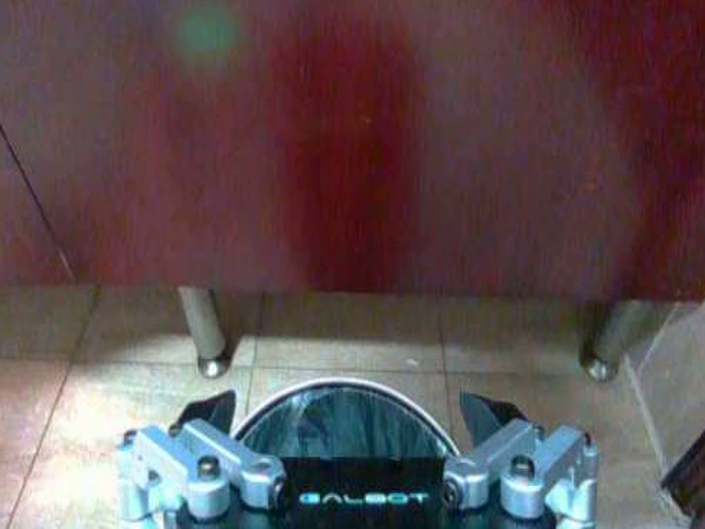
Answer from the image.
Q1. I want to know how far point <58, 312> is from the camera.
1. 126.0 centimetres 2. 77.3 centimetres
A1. 2

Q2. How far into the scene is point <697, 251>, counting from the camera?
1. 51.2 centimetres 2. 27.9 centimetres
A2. 1

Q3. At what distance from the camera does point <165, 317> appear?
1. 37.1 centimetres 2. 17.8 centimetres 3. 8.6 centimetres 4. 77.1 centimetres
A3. 4

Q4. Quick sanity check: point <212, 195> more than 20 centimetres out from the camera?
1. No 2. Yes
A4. 2

